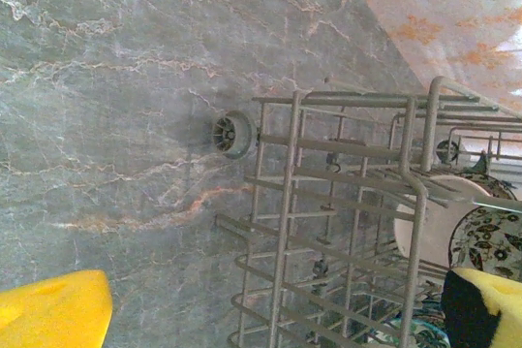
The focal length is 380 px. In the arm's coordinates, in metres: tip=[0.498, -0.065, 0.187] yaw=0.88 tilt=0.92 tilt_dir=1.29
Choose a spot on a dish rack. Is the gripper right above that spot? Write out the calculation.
Dish rack: pixel (321, 209)
Where the gripper would land: (34, 191)
Gap right in the image ~ 0.261 m
Gap up in the image ~ -0.070 m
Image right, in the arm's axes = (cos(yaw), sin(yaw)) = (cos(0.88), sin(0.88)) = (0.637, 0.771)
Image up, in the arm's axes = (-sin(yaw), cos(yaw)) = (-0.771, 0.637)
Move = gap right * image right + gap up * image up = 0.261 * (0.637, 0.771) + (-0.070) * (-0.771, 0.637) = (0.220, 0.157) m
Target = tip + move = (0.498, -0.065) + (0.220, 0.157) = (0.718, 0.092) m
Length of the move = sqrt(0.220**2 + 0.157**2) = 0.270 m
Lined up (within 0.02 m)? 0.270 >= 0.02, so no
